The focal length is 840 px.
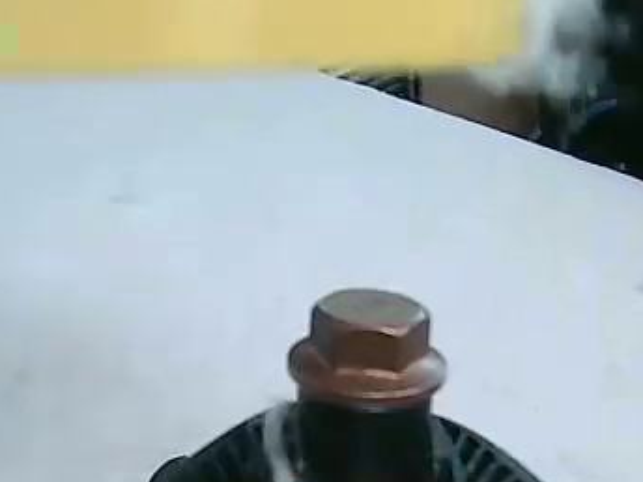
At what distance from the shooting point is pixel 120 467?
0.895ft

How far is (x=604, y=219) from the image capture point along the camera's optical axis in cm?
39.0

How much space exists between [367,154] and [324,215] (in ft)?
0.205

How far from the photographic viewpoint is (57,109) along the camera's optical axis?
0.482m

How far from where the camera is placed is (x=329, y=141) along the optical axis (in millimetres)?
444

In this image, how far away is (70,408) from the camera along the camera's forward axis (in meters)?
0.293

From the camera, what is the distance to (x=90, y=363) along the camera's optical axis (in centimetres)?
31.1

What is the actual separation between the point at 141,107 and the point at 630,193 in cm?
26.7

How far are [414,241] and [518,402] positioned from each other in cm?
10.3

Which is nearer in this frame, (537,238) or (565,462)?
(565,462)

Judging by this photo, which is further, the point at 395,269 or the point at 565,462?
the point at 395,269

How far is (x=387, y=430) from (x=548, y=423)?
0.600 feet

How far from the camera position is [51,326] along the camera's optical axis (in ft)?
1.073

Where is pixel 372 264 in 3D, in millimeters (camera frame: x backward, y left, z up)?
(-353, -22, -10)

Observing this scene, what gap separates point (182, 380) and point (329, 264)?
83mm

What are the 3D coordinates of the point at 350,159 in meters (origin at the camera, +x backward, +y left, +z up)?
(-0.428, -0.015, 0.041)

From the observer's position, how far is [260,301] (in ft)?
1.112

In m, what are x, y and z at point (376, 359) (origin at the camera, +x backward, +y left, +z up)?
(-0.110, -0.007, -0.016)

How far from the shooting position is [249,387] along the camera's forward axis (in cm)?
30.3

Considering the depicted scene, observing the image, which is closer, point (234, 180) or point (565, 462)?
point (565, 462)

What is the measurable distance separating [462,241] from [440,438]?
0.251 metres
